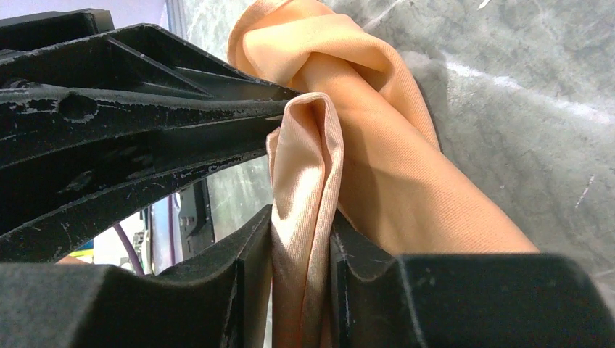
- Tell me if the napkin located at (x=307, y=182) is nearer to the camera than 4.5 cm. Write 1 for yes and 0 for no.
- 0
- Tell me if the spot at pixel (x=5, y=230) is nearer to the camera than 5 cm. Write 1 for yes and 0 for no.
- 0
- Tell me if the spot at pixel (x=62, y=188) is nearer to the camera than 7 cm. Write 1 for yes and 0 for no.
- 0
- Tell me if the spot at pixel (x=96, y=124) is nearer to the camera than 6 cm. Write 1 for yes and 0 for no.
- 0
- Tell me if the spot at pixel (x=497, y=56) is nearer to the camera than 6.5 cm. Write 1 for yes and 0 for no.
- 0
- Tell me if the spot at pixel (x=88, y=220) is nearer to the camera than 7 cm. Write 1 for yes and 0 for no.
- 0
